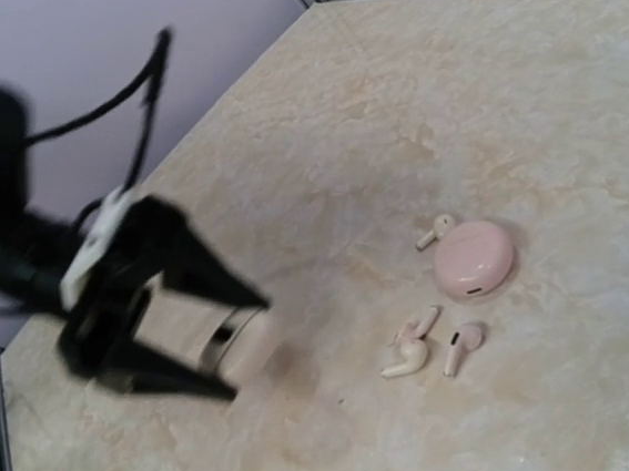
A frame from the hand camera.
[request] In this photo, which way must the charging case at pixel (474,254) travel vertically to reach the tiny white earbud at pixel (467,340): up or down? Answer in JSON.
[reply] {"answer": "down"}
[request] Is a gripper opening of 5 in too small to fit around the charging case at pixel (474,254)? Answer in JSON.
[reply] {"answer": false}
